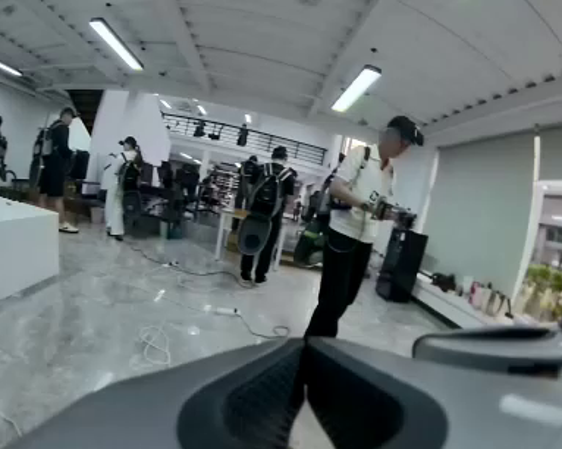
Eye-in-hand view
Measured from the camera, the surface at (402, 121) is 3.5 ft away.
The surface at (172, 301) is at a depth of 5.2 ft.
For the surface at (109, 325) versus the surface at (341, 121), closer to the camera is the surface at (109, 325).
The surface at (323, 40) and the surface at (402, 121) sit about 4.9 ft from each other.
Relative to the camera, the surface at (144, 185) sits at a depth of 9.3 ft.
The distance between the camera and the surface at (242, 333) comes out to 4.5 ft.
Looking through the camera, the surface at (323, 40) is about 5.9 ft away.
